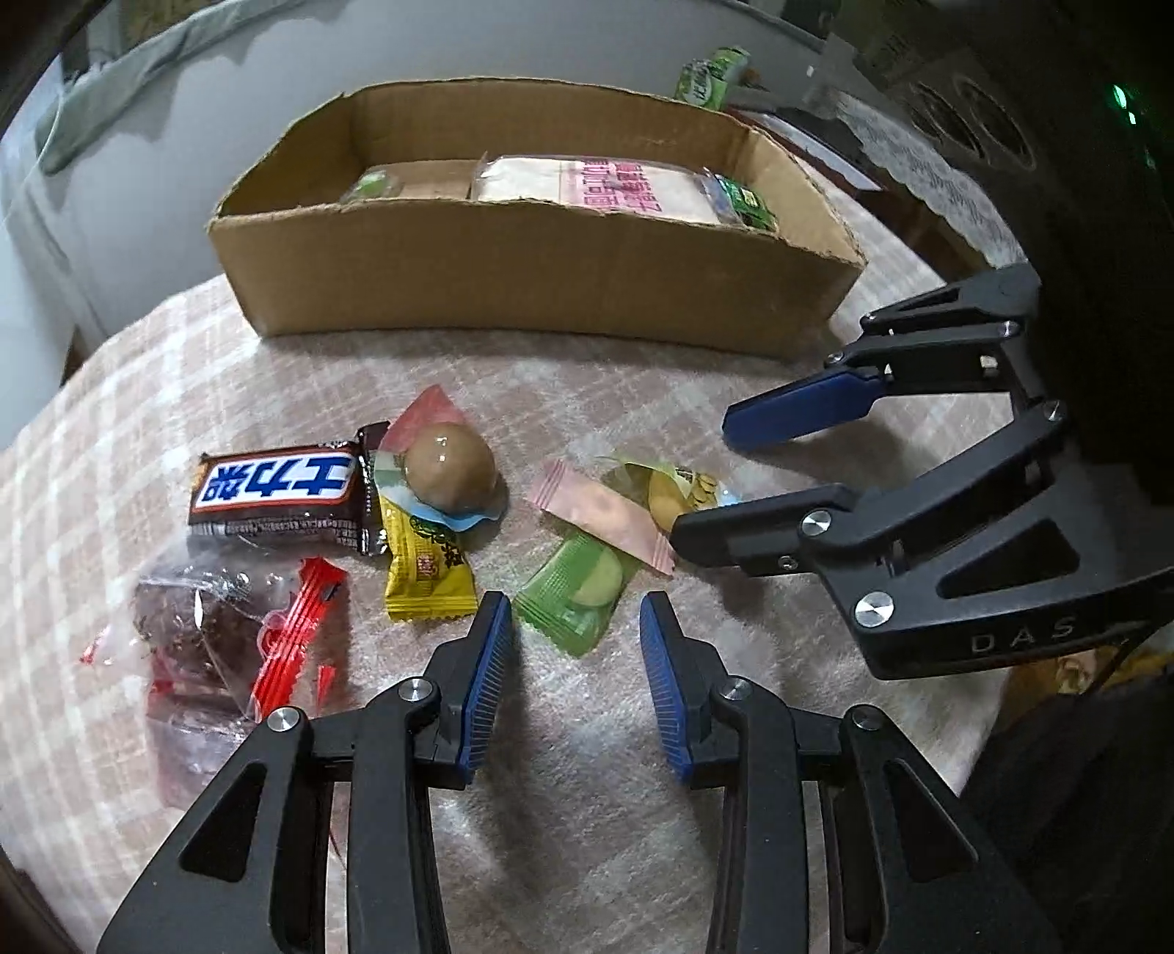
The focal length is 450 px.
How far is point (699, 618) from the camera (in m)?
0.13
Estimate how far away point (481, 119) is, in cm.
20.0
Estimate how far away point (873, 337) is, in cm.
11.8
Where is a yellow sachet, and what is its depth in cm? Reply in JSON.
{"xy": [430, 577], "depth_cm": 11.5}
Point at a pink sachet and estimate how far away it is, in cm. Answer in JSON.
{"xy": [560, 492], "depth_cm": 13.8}
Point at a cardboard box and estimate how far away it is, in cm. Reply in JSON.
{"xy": [430, 256], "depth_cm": 12.7}
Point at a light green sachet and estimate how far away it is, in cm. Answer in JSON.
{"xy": [569, 601], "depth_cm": 12.5}
